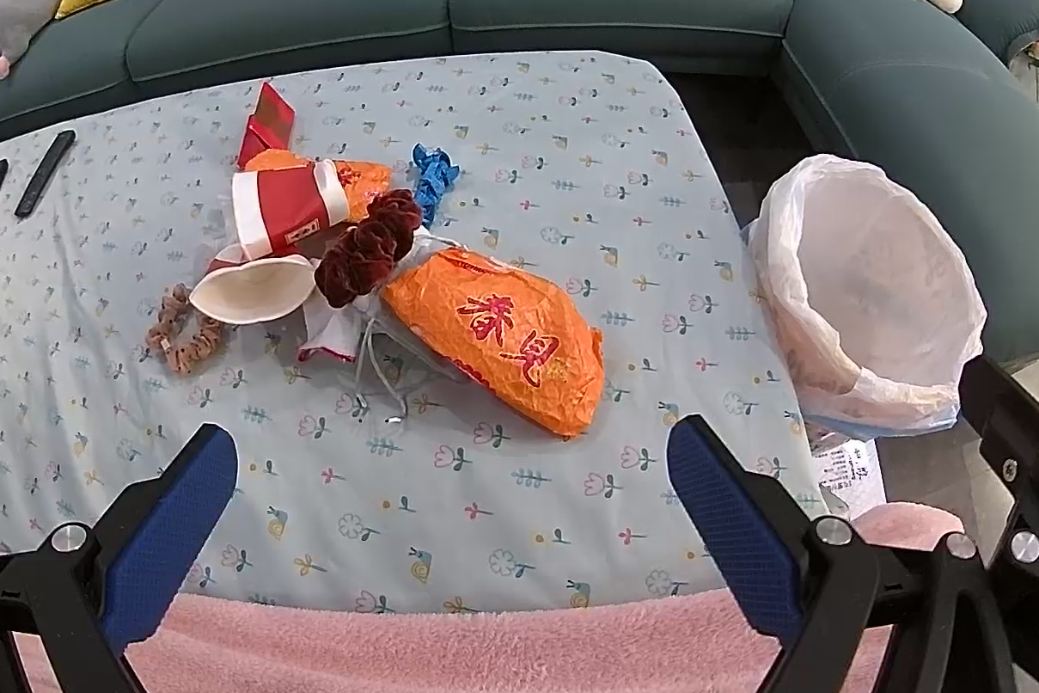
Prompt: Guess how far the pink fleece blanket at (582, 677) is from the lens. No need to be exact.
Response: about 21 centimeters

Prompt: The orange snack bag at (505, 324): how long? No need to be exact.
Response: about 14 centimeters

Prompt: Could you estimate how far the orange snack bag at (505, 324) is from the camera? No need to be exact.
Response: about 33 centimeters

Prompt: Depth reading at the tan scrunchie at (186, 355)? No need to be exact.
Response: about 37 centimeters

